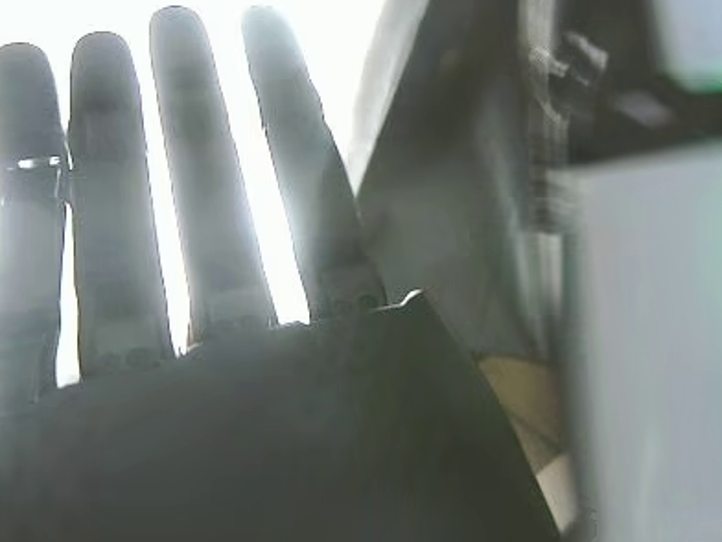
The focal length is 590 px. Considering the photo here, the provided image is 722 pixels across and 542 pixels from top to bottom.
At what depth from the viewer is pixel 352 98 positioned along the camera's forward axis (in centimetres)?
55.8

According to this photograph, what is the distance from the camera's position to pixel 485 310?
87.6 cm

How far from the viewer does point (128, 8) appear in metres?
0.36

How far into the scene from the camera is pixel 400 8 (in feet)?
1.73

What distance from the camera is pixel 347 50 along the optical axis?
20.24 inches
